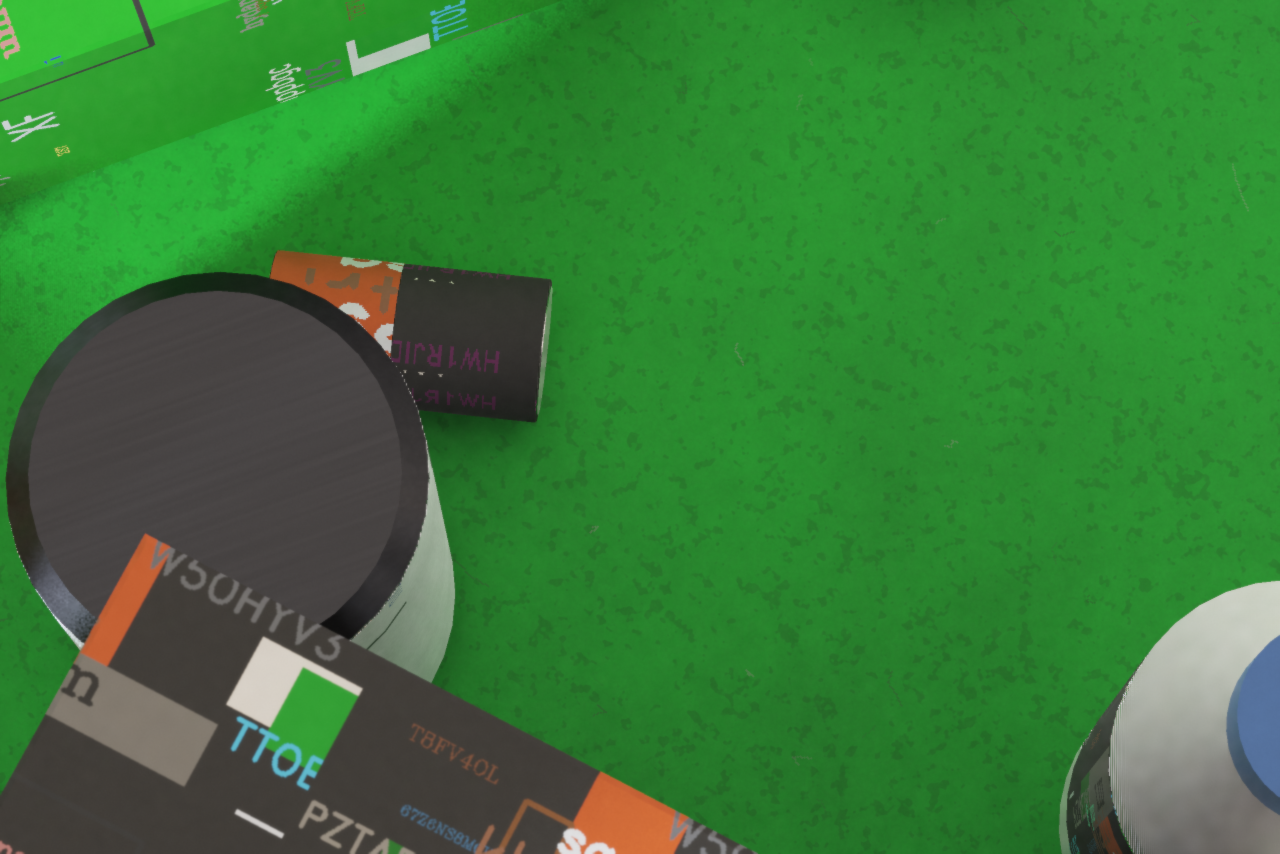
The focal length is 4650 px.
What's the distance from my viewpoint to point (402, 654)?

77.6 cm.

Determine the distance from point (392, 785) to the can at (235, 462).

21.6 cm.

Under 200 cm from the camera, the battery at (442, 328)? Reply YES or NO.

YES.

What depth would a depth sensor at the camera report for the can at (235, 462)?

72.2 cm.

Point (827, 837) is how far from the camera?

83.3 cm.

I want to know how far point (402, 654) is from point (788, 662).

9.2 cm.

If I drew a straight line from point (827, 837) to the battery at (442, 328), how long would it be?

11.4 cm.

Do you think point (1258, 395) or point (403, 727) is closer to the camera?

Point (403, 727).

